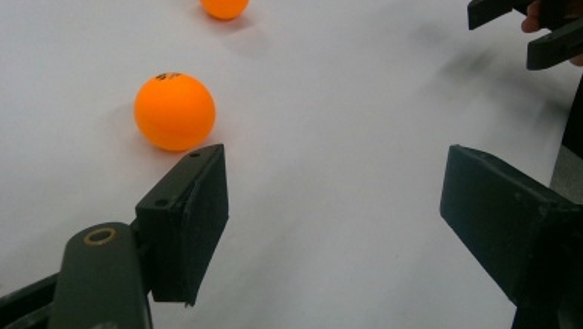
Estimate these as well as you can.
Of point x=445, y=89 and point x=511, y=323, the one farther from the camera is point x=445, y=89.
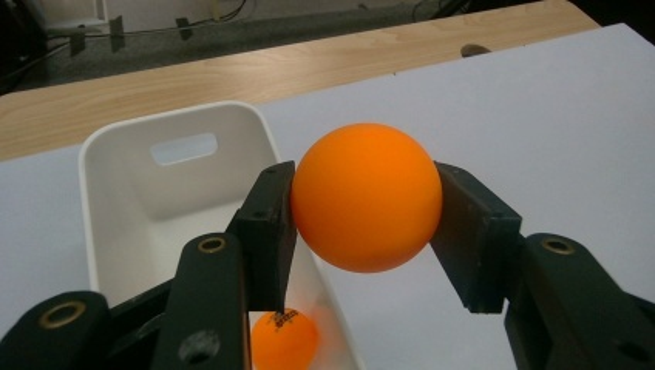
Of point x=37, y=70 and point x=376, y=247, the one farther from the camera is point x=37, y=70.
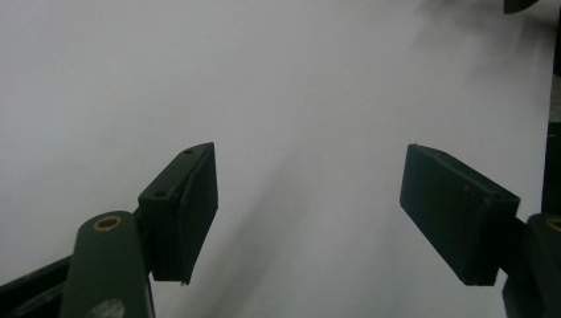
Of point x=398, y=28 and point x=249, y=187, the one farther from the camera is point x=398, y=28.
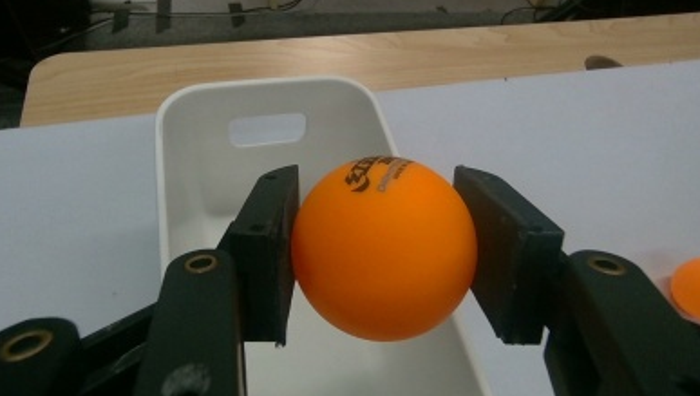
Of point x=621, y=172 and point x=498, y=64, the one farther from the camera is point x=498, y=64.
